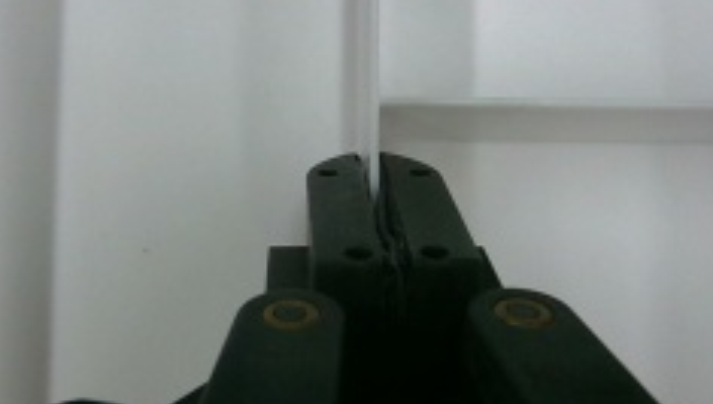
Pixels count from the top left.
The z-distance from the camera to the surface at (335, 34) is 19.4 cm.
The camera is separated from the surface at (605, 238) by 19.0 cm.
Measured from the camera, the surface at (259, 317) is 7.8 cm away.
